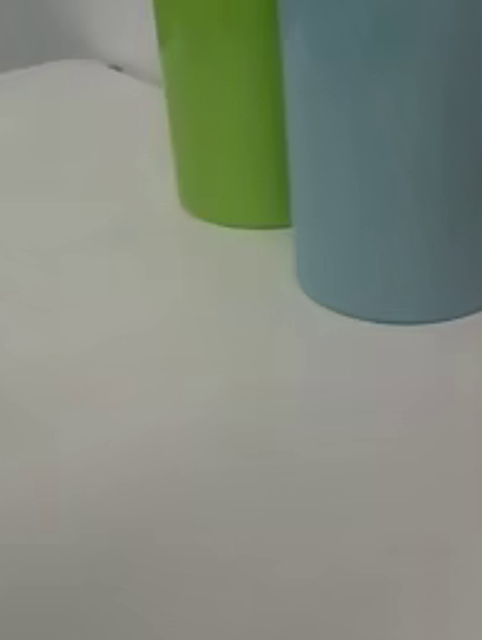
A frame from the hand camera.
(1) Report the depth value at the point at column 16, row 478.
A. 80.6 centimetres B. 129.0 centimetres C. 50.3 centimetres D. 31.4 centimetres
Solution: C
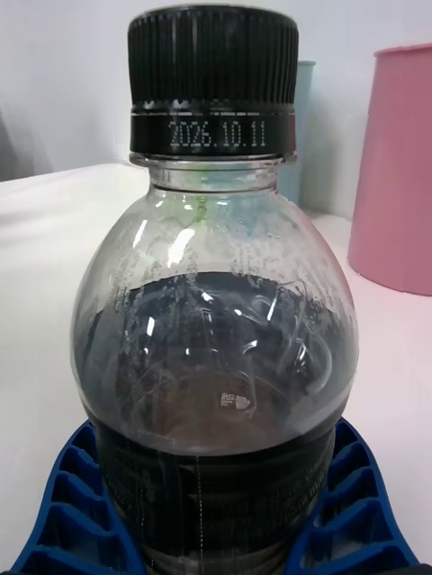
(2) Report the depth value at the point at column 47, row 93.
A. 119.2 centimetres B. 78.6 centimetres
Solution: A
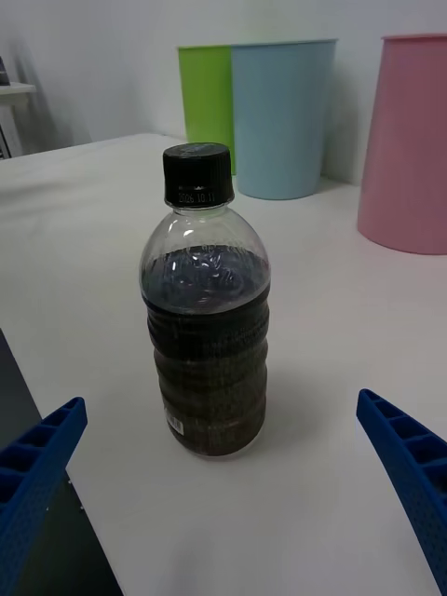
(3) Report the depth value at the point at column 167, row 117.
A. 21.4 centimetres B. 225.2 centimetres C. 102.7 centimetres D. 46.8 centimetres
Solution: C
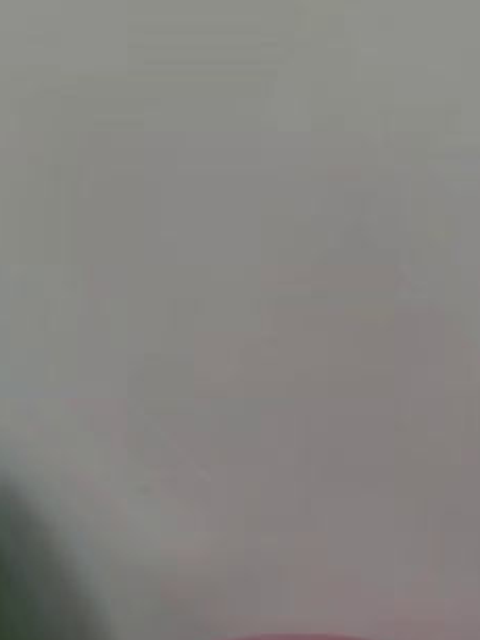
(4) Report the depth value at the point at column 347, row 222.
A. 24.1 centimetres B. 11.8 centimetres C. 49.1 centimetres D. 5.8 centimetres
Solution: A
